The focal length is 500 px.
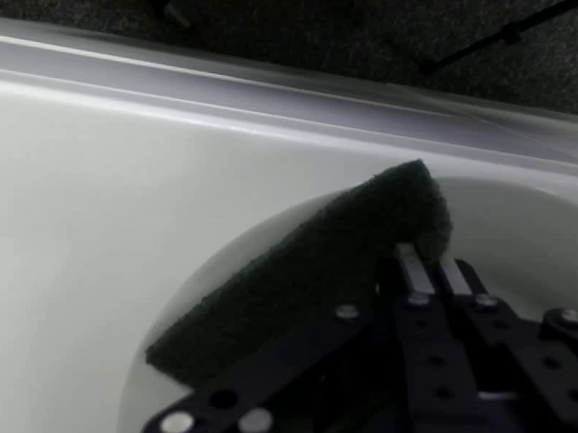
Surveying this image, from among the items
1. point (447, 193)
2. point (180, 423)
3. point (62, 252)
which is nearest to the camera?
point (180, 423)

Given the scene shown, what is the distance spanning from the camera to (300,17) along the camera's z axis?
0.981 metres

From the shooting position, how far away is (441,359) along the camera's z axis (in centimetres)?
9.5

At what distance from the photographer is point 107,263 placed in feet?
0.649

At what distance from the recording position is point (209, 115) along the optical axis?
183 mm

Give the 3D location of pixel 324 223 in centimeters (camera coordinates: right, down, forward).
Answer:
(1.2, 0.2, 16.5)

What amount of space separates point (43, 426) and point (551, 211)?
227mm

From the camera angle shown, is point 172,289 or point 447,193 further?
point 172,289

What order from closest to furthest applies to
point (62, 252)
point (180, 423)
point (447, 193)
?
point (180, 423) < point (447, 193) < point (62, 252)

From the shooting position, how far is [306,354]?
0.107 meters

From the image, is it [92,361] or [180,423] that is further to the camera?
[92,361]

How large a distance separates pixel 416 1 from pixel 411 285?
967 millimetres

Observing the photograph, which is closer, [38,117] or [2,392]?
[38,117]

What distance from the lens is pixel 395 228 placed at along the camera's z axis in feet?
0.540

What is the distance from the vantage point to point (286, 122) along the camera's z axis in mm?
194

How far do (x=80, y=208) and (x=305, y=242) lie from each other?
3.52 inches

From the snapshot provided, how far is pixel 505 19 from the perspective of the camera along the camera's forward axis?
979 millimetres

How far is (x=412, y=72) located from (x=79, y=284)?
930 millimetres

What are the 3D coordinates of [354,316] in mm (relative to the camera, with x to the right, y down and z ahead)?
(16, 25, 121)

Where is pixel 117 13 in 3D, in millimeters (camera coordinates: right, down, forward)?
(-330, -392, 986)

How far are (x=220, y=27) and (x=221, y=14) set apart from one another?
0.023 meters

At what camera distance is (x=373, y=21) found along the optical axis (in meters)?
0.982

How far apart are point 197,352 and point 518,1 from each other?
3.415 ft
